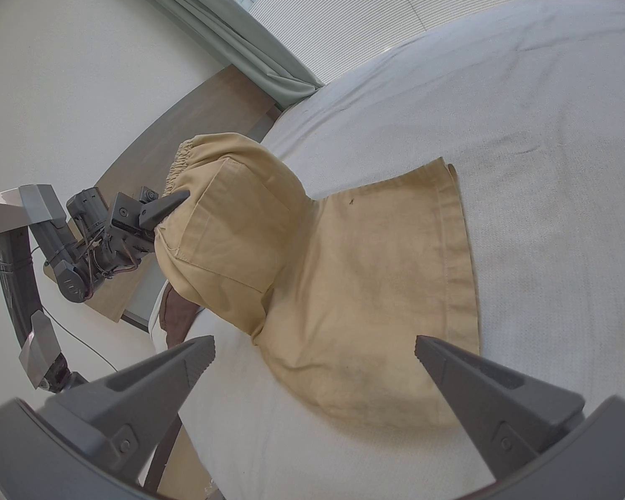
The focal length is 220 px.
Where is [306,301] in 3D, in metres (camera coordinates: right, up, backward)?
(-0.008, -0.063, -0.260)

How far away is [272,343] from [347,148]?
36.8cm

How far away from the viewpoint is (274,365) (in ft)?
0.767

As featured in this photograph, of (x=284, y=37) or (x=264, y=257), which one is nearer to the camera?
(x=264, y=257)

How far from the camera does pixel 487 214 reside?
162 mm

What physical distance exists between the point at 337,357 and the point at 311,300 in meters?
0.080

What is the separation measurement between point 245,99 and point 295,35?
47.5 centimetres

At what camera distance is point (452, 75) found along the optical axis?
0.986 ft

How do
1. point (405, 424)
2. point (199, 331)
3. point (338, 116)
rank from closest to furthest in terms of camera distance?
point (405, 424)
point (199, 331)
point (338, 116)

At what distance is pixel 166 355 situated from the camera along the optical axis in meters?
0.067

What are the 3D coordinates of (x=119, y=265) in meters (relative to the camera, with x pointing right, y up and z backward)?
(-0.264, -0.026, -0.237)

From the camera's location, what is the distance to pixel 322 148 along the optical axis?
1.589ft

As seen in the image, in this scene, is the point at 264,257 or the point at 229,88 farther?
the point at 229,88

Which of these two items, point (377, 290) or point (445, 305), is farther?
point (377, 290)

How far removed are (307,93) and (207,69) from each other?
2.096ft

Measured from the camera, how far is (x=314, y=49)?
91.9 cm

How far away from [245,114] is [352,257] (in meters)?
1.244

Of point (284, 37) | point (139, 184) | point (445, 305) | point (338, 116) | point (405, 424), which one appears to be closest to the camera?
point (405, 424)

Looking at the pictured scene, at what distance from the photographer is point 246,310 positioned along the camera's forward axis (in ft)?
0.838

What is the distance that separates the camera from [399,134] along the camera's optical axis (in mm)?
312

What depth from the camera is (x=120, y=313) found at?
705 mm

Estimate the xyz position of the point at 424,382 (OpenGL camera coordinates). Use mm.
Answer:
(80, -96, -134)

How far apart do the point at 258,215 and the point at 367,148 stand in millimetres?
235
